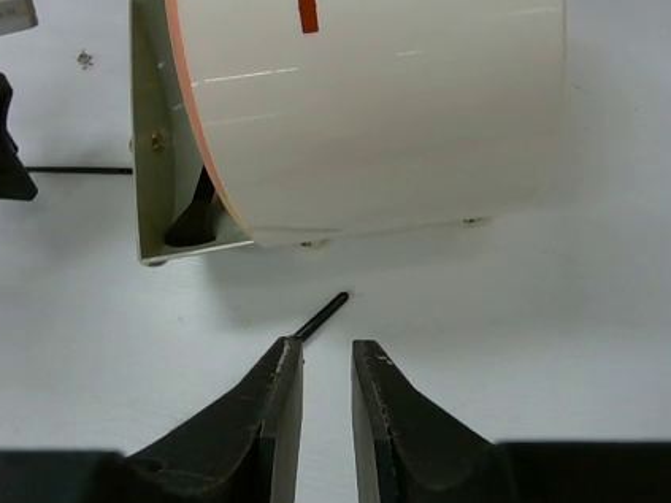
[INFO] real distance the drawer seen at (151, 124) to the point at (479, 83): 26.9 centimeters
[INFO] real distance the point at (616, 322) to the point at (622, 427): 7.2 centimeters
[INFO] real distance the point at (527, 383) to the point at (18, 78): 52.3 centimeters
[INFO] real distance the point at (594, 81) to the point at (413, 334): 24.8 centimeters
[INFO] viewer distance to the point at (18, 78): 58.3 centimeters
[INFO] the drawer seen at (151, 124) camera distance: 46.0 centimeters
